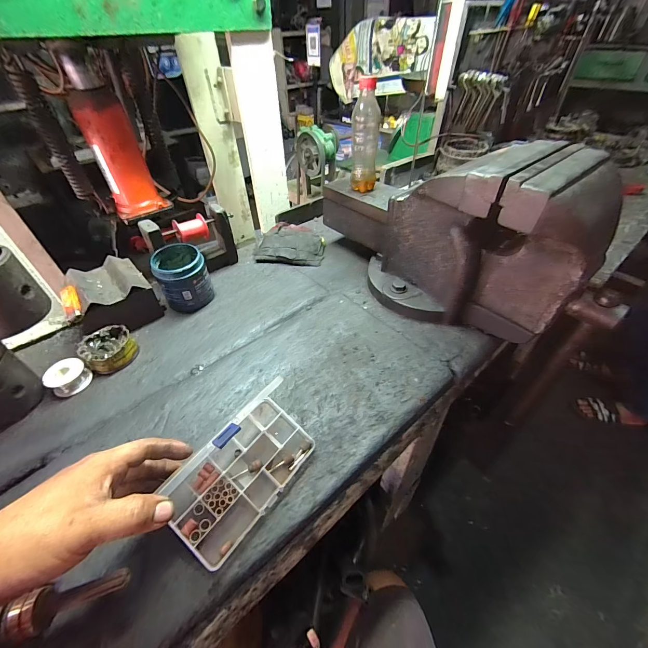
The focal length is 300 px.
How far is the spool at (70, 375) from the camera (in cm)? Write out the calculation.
Edge pixels: (50, 391), (83, 362)
True span: about 6.9 cm
Span in pixels = sqrt((83 - 50)^2 + (391 - 362)^2) = 44 px
Depth = focal length * true span / span in pixels = 300 * 6.9 / 44 = 47.0 cm
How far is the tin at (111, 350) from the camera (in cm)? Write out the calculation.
Edge pixels: (84, 364), (134, 338)
True span: about 9.5 cm
Span in pixels = sqrt((134 - 84)^2 + (364 - 338)^2) = 56 px
Depth = focal length * true span / span in pixels = 300 * 9.5 / 56 = 50.9 cm
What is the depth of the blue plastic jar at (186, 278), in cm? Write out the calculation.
Edge pixels: (165, 245), (199, 310)
True span: about 14.5 cm
Span in pixels = sqrt((199 - 165)^2 + (310 - 245)^2) = 73 px
Depth = focal length * true span / span in pixels = 300 * 14.5 / 73 = 59.6 cm
